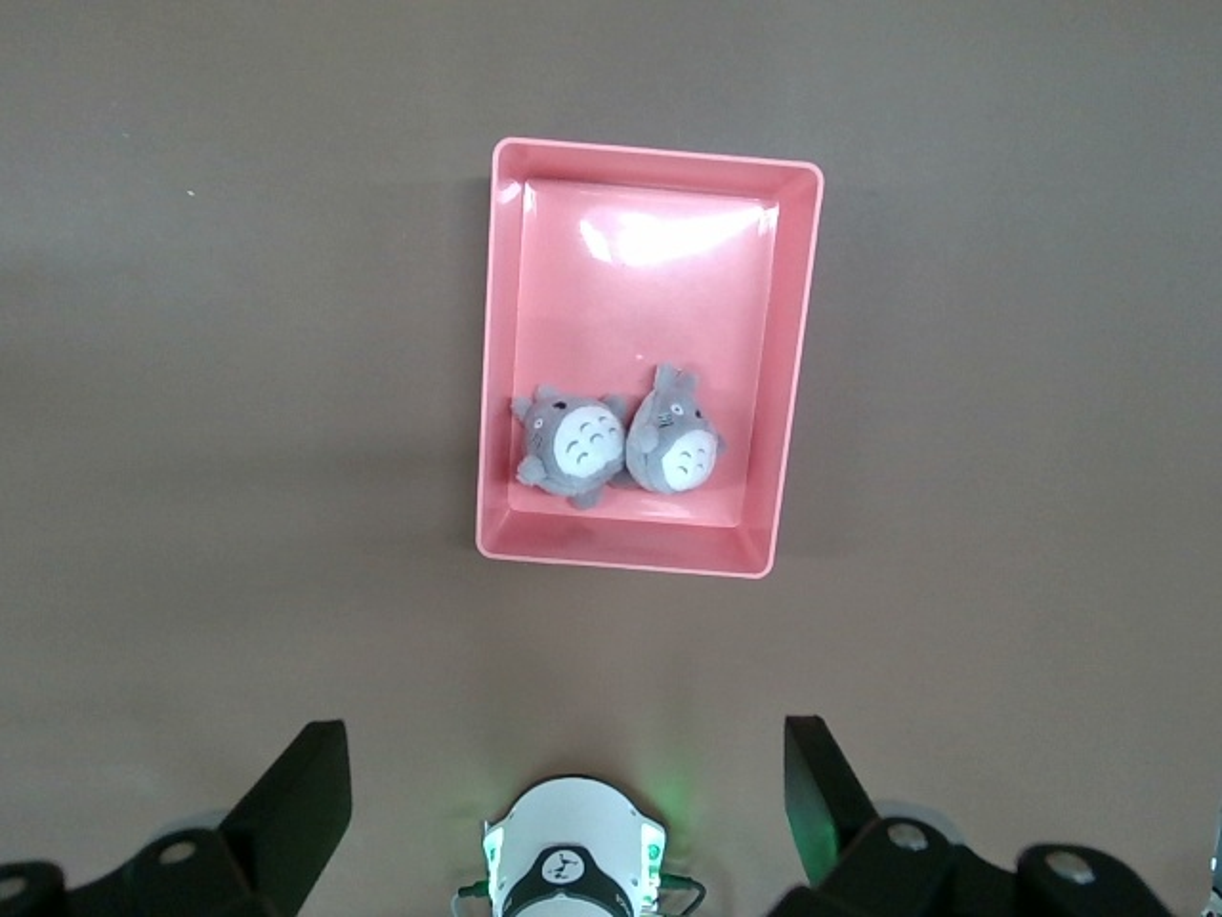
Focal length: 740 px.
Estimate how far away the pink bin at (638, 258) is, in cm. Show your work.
Physical size ≈ 32.8 cm
Edge pixels: (625, 567), (659, 152)
Apparent size = sqrt((659 - 625)^2 + (567 - 152)^2) = 416 px
Depth = focal length * physical size / apparent size = 740 * 32.8 / 416 = 58.3 cm
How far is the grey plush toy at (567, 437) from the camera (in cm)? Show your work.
Physical size ≈ 8.5 cm
Edge pixels: (563, 496), (570, 397)
Apparent size = sqrt((570 - 563)^2 + (496 - 397)^2) = 99 px
Depth = focal length * physical size / apparent size = 740 * 8.5 / 99 = 63.5 cm
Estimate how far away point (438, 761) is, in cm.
76.1
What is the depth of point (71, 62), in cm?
60.9
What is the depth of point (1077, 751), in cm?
74.9
